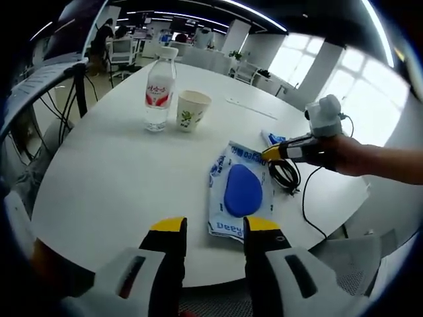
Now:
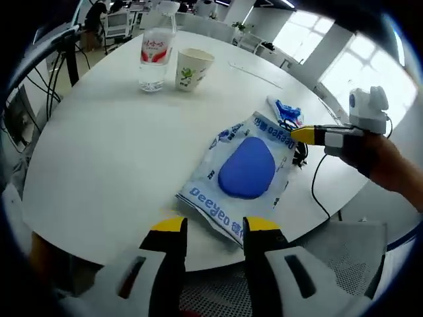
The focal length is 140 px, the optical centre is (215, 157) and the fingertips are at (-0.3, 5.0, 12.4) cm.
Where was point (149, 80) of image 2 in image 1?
[153, 121]
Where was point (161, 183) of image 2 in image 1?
[167, 212]
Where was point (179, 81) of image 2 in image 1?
[180, 122]
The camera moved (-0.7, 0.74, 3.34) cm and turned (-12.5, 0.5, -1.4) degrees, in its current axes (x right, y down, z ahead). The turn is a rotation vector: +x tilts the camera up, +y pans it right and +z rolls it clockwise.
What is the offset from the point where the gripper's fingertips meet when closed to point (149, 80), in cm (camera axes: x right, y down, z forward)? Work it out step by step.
Match in image 1: (153, 121)
Lens distortion: too large to triangulate
Depth by eye ≈ 20.4 cm
Right of the camera ≈ -11.9 cm
Down from the camera ≈ -13.9 cm
From the fingertips = (right, down, depth) − fingertips = (-11.9, -13.9, 20.4) − (-0.3, 5.0, 12.4) = (-11.6, -18.9, 8.0) cm
Is that point where the fingertips would close? no
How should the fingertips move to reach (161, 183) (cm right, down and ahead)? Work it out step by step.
Match in image 1: (167, 212)
Lens distortion: small
Corrected for the turn = (167, 212) rotated by (12.5, -0.5, 1.4) degrees = (168, 178)
Disparity in x = 168 − 161 = 7 px, too small to triangulate
Depth by eye ≈ 15.3 cm
Right of the camera ≈ -6.3 cm
Down from the camera ≈ 3.0 cm
From the fingertips = (right, down, depth) − fingertips = (-6.3, 3.0, 15.3) − (-0.3, 5.0, 12.4) = (-6.0, -2.0, 2.9) cm
Is that point where the fingertips would close? no
